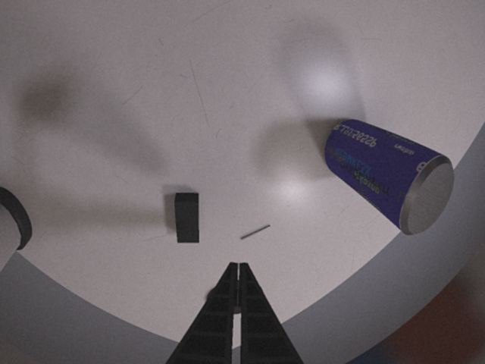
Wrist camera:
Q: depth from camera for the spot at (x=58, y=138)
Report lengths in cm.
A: Roughly 17.0 centimetres from the viewpoint.
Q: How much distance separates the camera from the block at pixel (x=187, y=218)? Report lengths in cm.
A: The camera is 21.1 centimetres from the block at pixel (x=187, y=218).
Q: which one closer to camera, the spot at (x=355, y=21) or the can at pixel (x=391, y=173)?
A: That's the can at pixel (x=391, y=173).
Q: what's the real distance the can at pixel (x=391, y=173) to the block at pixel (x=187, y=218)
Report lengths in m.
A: Just about 0.179 metres.
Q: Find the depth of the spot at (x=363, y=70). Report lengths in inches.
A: It's 7.7 inches away.
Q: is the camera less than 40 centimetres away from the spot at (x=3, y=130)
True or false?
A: true
